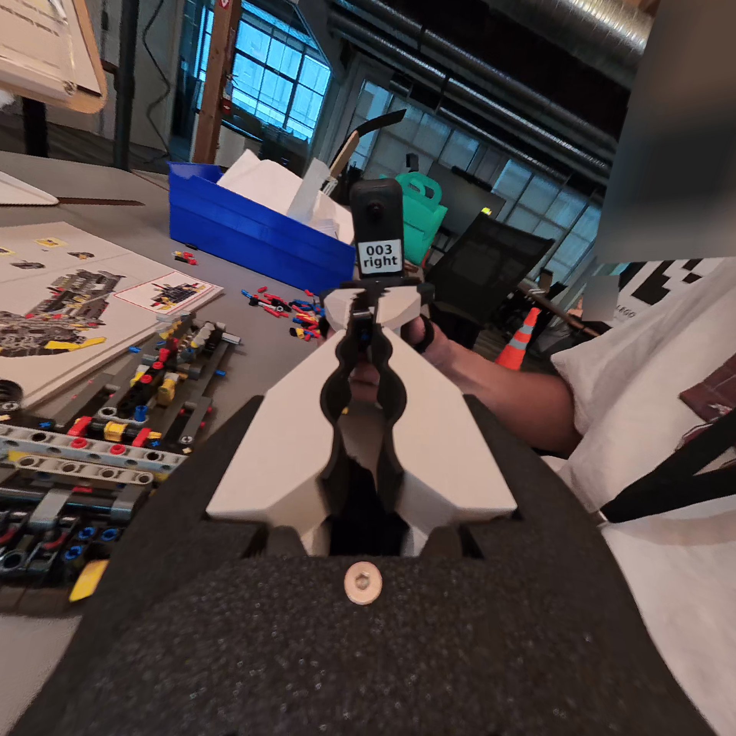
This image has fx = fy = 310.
Now determine: the partly built chassis @ (119,430) or the blue bin @ (246,235), which is farther from the camera?
A. the partly built chassis
B. the blue bin
B.
What's the distance to the open instruction book @ (79,286) from the camera position?
A. 0.19 m
B. 0.29 m
B.
In the actual world, pixel (677,315) is how far from the blue bin @ (246,235)?
A. 0.54 m
B. 0.30 m
A.
Tell me which of pixel (30,616) and pixel (230,35) sits nearer to the lens.
A. pixel (30,616)
B. pixel (230,35)
A.
